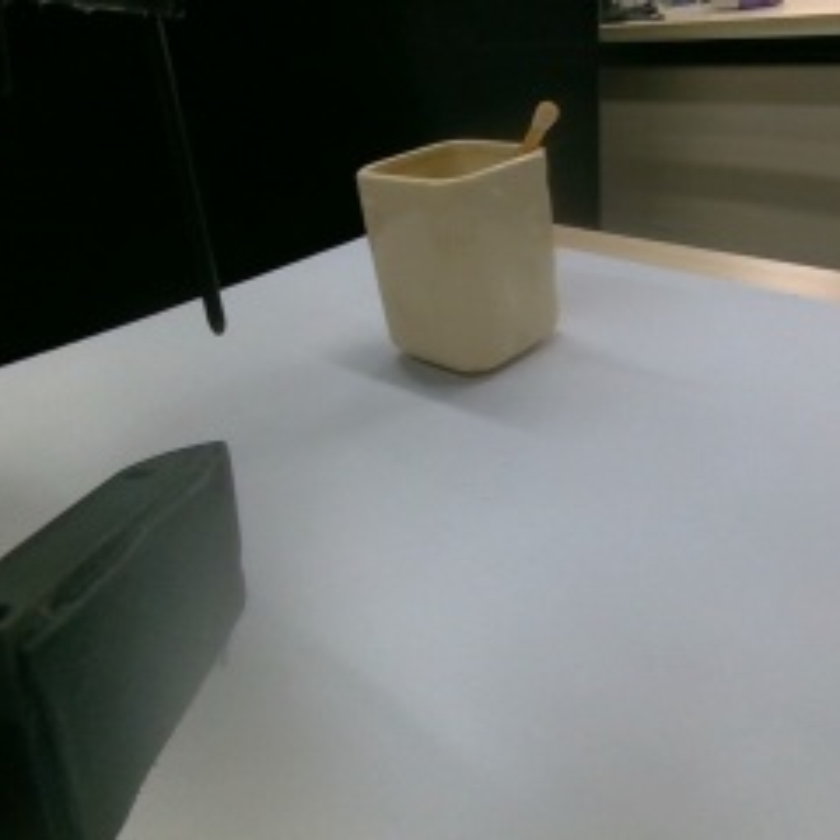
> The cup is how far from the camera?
about 386 mm
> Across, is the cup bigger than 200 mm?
no
